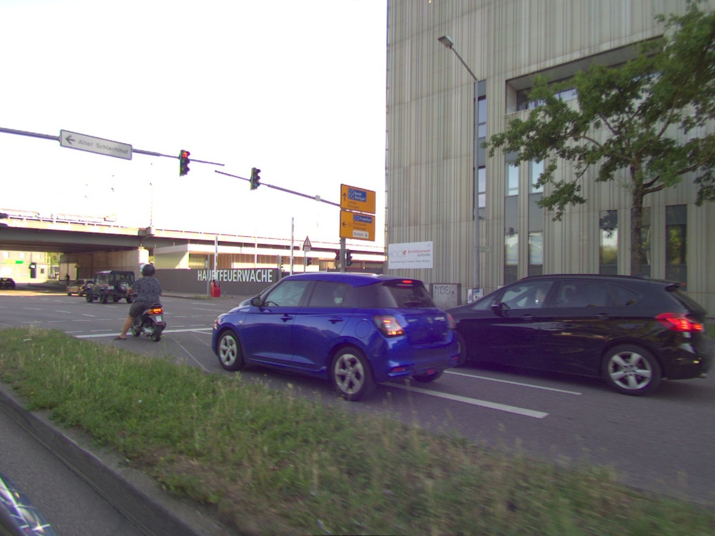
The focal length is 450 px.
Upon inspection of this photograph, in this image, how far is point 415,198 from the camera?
2815 centimetres

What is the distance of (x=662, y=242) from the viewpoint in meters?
19.5

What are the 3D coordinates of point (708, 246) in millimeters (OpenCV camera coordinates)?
(14549, -854, 18399)

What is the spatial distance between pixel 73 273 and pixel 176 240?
2152 cm

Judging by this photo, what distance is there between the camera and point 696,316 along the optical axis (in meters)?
5.48

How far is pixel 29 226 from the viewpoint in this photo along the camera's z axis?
45466 mm

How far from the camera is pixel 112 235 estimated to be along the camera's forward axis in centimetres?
5254

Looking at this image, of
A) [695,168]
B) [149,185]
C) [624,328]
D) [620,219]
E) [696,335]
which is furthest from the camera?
[149,185]

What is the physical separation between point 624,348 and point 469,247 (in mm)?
20092

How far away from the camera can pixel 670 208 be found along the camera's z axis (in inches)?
761

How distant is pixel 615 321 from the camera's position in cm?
594

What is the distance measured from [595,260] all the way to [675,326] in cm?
1736

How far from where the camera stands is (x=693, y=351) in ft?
17.6

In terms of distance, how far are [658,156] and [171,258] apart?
45254 mm

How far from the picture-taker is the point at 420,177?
1097 inches

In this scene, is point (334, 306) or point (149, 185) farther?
point (149, 185)

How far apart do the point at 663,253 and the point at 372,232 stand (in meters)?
13.1

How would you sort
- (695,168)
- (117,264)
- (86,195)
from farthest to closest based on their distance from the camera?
(86,195) > (117,264) > (695,168)

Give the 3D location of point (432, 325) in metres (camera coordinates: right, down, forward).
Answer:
(0.87, 0.65, 5.21)

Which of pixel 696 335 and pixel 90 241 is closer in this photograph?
pixel 696 335

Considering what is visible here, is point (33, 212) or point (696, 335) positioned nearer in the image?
point (696, 335)

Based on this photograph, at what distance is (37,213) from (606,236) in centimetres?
5129

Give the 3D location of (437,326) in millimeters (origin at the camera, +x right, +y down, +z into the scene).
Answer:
(945, 669, 5283)
